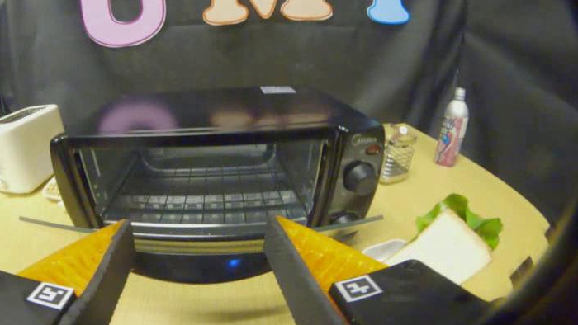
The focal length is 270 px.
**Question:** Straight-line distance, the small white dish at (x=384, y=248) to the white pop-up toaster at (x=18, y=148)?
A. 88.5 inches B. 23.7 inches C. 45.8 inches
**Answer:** B

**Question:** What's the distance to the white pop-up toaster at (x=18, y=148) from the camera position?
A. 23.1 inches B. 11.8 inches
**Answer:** B

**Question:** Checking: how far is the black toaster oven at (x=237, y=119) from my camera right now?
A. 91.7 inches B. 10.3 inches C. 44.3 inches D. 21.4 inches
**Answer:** B

